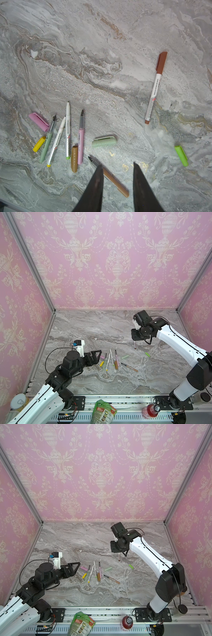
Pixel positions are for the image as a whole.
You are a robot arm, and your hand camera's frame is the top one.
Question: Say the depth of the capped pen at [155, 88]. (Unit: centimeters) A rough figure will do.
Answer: 24

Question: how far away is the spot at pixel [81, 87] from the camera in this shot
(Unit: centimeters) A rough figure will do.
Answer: 29

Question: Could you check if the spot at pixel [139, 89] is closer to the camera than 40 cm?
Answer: Yes

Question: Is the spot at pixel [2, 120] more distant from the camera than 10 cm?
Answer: Yes

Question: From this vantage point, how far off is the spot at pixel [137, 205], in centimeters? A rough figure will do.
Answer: 7

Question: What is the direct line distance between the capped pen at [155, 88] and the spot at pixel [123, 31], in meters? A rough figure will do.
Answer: 0.13

